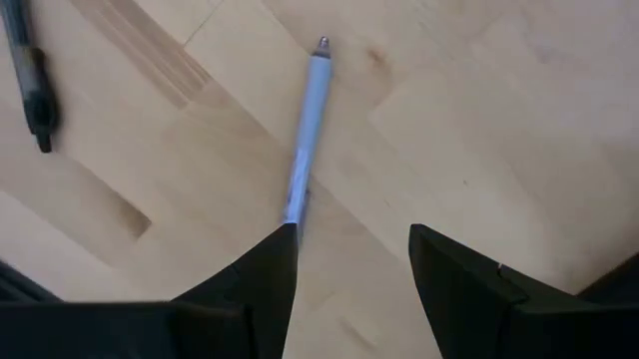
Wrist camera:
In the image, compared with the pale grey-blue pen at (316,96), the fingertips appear lower.
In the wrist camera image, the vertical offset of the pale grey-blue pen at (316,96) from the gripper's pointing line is 4 centimetres up.
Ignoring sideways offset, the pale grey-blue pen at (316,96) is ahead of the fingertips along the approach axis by 9 centimetres.
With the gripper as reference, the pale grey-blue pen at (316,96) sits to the left.
